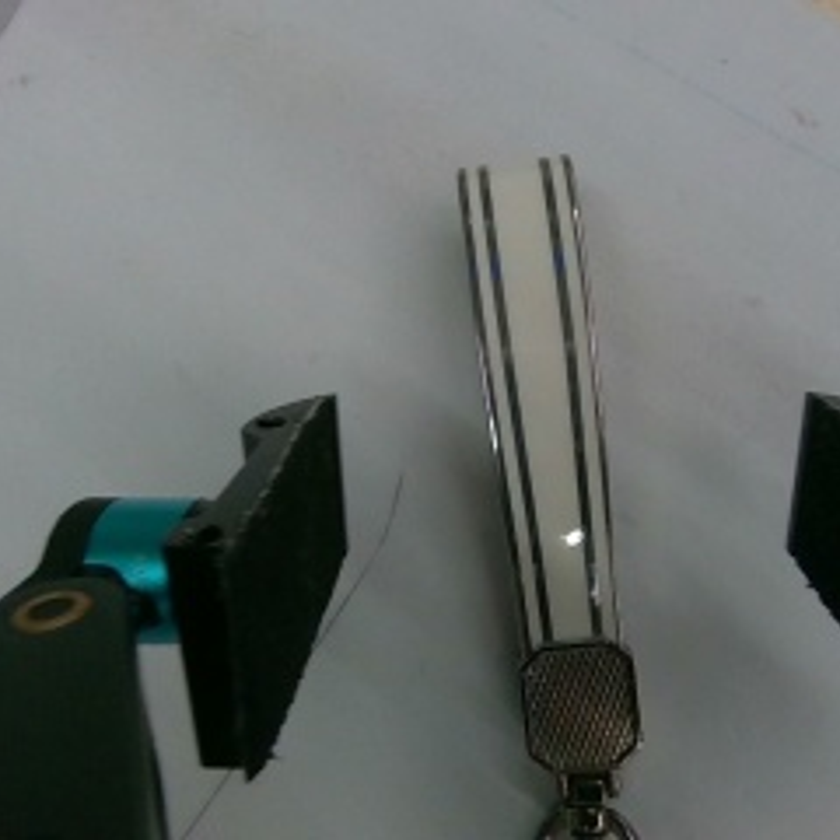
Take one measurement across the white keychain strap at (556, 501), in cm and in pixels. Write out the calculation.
True size ≈ 1.6 cm
Edge pixels: (504, 508), (608, 495)
Size in pixels = √((608 - 504)² + (508 - 495)²) = 105 px
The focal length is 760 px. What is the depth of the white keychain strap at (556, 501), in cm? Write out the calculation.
Distance from the camera = focal length × true size / size in pixels = 760 × 1.6 / 105 = 11.6 cm
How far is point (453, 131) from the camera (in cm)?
13.4
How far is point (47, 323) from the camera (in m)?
0.131
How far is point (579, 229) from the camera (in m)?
0.120
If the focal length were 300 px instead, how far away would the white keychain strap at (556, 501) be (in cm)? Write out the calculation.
Distance from the camera = focal length × true size / size in pixels = 300 × 1.6 / 105 = 4.6 cm
